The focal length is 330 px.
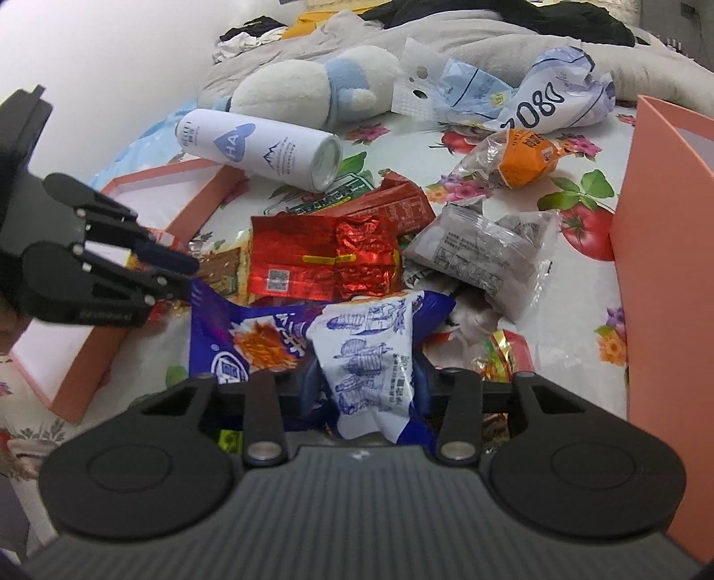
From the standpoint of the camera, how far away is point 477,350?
0.177m

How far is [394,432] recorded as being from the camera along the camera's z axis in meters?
0.111

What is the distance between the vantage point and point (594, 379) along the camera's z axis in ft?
0.473

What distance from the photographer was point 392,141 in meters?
0.352

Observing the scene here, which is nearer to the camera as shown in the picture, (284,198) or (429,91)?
(284,198)

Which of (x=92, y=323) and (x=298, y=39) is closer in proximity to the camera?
(x=92, y=323)

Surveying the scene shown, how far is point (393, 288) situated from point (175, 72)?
5.662 feet

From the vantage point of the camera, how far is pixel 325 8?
1333mm

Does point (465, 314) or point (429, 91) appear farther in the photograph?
point (429, 91)

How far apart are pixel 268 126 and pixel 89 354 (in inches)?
10.30

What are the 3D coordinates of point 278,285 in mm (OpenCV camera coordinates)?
(-54, 6, 209)

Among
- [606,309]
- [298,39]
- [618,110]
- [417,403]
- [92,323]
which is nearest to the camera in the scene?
[417,403]

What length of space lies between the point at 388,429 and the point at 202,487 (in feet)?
0.270

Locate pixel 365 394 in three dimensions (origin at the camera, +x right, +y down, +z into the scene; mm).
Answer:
(1, 45, 119)

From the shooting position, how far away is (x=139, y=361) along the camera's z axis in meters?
0.213

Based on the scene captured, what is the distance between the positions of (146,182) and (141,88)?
116.0cm

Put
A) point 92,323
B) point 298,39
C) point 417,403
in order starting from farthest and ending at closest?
point 298,39 > point 92,323 > point 417,403

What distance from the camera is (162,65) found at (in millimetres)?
1134

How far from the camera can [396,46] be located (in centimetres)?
38.8

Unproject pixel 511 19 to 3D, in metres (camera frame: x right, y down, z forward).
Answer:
(0.317, -0.543, 0.488)

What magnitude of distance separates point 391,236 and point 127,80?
5.123 feet

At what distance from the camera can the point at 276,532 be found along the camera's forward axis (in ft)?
0.118

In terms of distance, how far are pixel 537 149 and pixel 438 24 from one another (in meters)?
0.386
